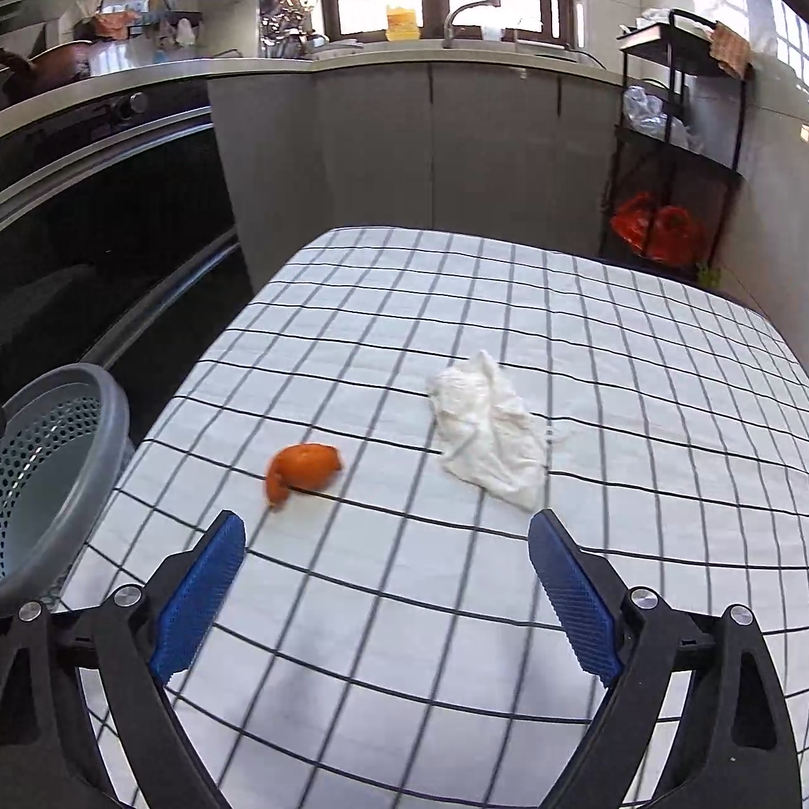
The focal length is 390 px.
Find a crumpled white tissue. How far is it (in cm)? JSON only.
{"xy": [489, 432], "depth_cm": 22.9}
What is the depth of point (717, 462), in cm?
21.2
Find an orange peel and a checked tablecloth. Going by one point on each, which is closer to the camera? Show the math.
Orange peel: at (301, 471), depth ~ 21.5 cm
Checked tablecloth: at (668, 400), depth ~ 25.8 cm
Comparison: 21.5 < 25.8
Closer: orange peel
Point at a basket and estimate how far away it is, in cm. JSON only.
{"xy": [114, 400], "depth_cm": 26.4}
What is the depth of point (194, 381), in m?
0.30
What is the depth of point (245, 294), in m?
0.86
